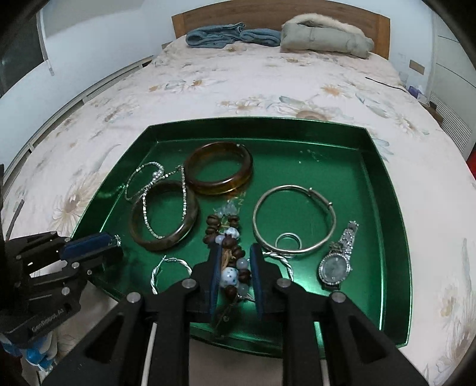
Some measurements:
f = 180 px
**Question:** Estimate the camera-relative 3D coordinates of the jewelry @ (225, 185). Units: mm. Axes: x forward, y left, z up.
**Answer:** (167, 9, 13)

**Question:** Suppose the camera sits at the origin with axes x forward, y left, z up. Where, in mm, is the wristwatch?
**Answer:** (106, -68, -48)

